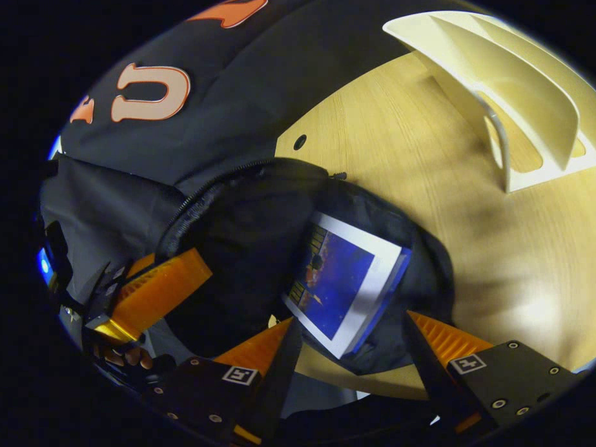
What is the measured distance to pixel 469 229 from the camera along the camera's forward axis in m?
0.177

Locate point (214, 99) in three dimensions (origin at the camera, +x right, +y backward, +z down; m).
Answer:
(-0.267, -0.475, -0.405)

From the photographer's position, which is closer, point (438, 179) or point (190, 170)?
point (438, 179)

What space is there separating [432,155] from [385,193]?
0.324ft

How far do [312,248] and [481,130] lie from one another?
284 mm

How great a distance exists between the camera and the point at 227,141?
697 mm

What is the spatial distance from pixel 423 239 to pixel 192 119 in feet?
2.366

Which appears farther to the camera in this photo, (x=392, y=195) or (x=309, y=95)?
(x=309, y=95)

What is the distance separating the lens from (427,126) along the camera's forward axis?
24.8 cm

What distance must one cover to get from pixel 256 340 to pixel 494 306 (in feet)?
0.756

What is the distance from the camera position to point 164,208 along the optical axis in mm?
733

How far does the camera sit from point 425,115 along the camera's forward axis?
0.829 ft

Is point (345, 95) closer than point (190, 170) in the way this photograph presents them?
Yes

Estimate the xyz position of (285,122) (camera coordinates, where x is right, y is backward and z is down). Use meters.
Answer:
(-0.058, -0.641, -0.390)

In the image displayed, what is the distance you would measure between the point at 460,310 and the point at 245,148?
33.16 inches

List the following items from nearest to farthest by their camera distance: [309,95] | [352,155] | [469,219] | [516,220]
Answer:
[516,220] → [469,219] → [352,155] → [309,95]

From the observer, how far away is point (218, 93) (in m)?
0.454

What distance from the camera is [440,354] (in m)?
0.066

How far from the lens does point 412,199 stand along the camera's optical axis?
0.252m

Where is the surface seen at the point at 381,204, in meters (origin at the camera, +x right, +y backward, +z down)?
(0.106, -0.250, -0.029)

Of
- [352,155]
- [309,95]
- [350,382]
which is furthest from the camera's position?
[309,95]

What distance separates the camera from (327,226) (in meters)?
0.271

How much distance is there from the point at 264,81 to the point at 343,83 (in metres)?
0.222
